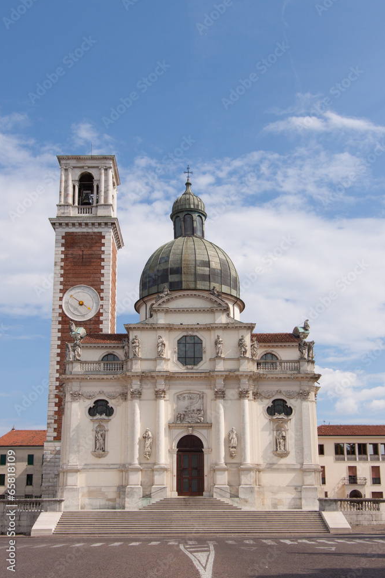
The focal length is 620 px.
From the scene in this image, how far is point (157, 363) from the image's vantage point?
41.7 meters

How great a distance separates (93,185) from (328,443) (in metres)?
34.1

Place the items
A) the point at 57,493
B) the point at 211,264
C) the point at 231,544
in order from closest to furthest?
1. the point at 231,544
2. the point at 57,493
3. the point at 211,264

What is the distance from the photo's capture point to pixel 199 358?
4240cm

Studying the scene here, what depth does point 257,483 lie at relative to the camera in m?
39.8

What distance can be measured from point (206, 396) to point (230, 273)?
432 inches

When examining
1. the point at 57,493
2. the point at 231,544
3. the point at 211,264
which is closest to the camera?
the point at 231,544

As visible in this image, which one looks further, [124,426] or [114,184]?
[114,184]

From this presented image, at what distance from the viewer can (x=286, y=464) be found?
4043 cm

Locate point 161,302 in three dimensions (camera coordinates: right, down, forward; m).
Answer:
(-2.13, 0.93, 43.03)

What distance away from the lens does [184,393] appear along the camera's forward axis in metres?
41.6

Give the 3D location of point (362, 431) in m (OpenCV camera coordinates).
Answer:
(17.30, 14.43, 62.75)

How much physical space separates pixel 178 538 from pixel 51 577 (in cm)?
1368

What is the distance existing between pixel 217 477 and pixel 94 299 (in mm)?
17319

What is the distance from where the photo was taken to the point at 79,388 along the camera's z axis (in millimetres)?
41806

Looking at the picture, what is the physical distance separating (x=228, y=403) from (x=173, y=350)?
5213 mm

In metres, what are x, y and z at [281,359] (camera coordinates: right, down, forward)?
(6.30, 4.97, 43.53)

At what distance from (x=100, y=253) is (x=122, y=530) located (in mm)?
23139

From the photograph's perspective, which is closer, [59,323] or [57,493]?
[57,493]

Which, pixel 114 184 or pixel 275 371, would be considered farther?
pixel 114 184

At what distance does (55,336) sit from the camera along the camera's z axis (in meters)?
47.8

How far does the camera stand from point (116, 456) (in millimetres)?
40711

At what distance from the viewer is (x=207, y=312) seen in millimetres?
42968
